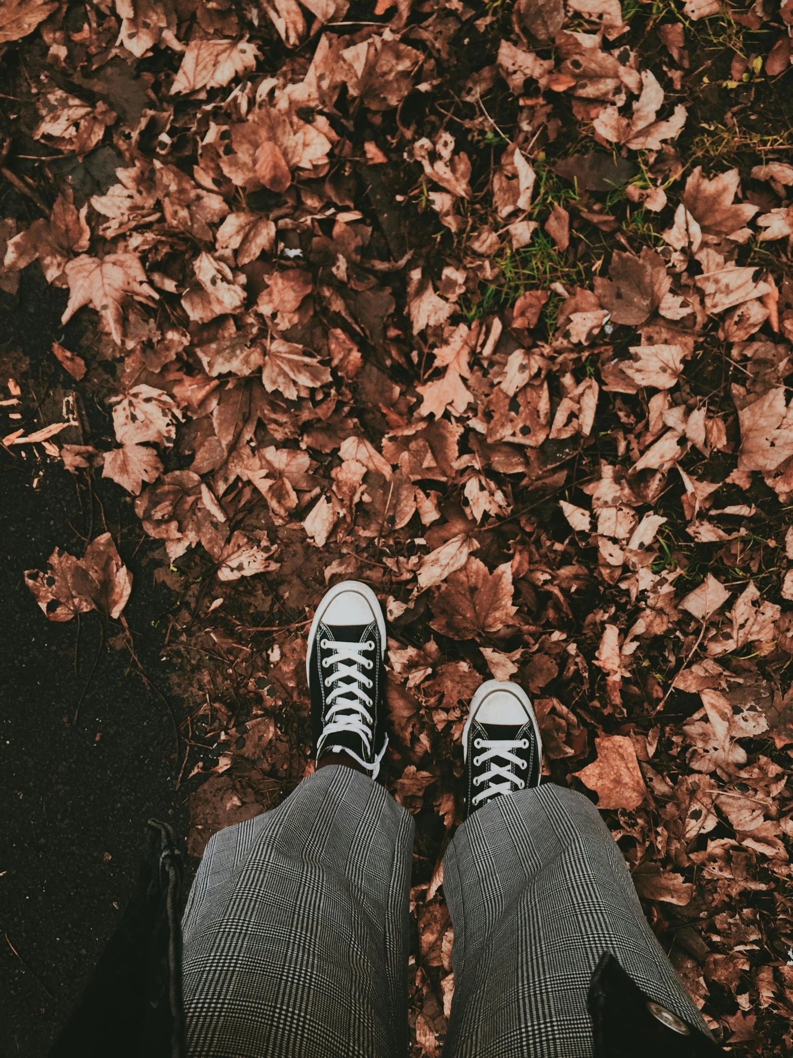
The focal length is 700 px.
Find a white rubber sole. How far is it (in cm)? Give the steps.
Pixel: (330, 599)
Edges: (306, 649), (374, 594)
Size in pixels = √((374 - 306)² + (649 - 594)²) = 87 px
Physical size ≈ 10.8 cm
Depth = focal length · physical size / size in pixels = 700 · 10.8 / 87 = 86.9 cm
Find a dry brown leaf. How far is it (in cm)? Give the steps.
Pixel: (82, 582)
Edges: (33, 594), (129, 571)
Size in pixels = √((129 - 33)² + (594 - 571)²) = 99 px
Physical size ≈ 12.3 cm
Depth = focal length · physical size / size in pixels = 700 · 12.3 / 99 = 87.0 cm
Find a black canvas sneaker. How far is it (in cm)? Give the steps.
Pixel: (348, 674)
Edges: (346, 581), (373, 777)
Size in pixels = √((373 - 346)² + (777 - 581)²) = 198 px
Physical size ≈ 24.4 cm
Depth = focal length · physical size / size in pixels = 700 · 24.4 / 198 = 86.3 cm
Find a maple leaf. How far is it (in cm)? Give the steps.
Pixel: (274, 149)
Edges: (221, 166), (332, 130)
Size in pixels = √((332 - 221)² + (166 - 130)²) = 117 px
Physical size ≈ 13.7 cm
Depth = focal length · physical size / size in pixels = 700 · 13.7 / 117 = 82.0 cm
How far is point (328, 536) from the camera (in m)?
0.864
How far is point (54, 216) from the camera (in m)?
0.853
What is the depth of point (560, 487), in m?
0.840
